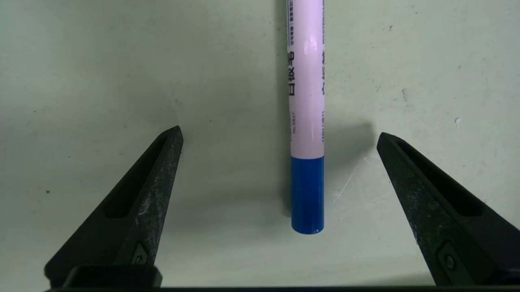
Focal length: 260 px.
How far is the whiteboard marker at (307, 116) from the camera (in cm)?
11.1
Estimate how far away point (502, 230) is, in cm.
6.9
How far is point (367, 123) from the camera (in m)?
0.13
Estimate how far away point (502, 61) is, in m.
0.13
